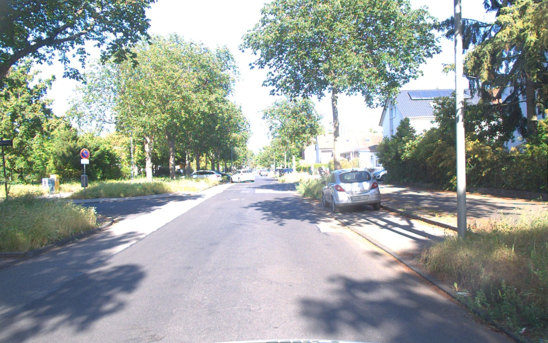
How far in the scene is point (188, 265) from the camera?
7.44 m

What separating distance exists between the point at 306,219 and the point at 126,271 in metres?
7.98

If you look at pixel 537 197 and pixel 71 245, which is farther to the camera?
pixel 537 197

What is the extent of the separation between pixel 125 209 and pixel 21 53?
27.2 ft

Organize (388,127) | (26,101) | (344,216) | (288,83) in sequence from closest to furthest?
(344,216) < (288,83) < (26,101) < (388,127)

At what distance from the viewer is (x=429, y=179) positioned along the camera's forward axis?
25998 millimetres

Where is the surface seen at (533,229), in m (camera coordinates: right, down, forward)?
(4.31, 0.99, 7.79)

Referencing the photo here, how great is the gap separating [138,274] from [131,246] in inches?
122

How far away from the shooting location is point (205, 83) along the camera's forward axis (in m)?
41.8

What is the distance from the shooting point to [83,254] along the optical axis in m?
9.19

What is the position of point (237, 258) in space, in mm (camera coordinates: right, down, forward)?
(-719, 1480, 7980)

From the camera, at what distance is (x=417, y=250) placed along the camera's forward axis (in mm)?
8632

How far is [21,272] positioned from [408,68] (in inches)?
725

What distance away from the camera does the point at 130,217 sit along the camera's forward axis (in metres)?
16.1

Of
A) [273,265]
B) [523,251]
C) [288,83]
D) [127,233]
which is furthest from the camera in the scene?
[288,83]

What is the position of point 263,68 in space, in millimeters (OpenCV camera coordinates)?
(-815, -5028, 24179)

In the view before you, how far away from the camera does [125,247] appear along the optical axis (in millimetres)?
9754

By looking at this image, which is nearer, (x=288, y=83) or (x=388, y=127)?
(x=288, y=83)

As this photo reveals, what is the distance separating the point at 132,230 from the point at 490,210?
32.7 ft

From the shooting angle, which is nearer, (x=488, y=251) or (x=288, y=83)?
(x=488, y=251)

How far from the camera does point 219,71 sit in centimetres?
4159

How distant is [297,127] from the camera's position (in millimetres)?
49726

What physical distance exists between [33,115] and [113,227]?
2221 cm
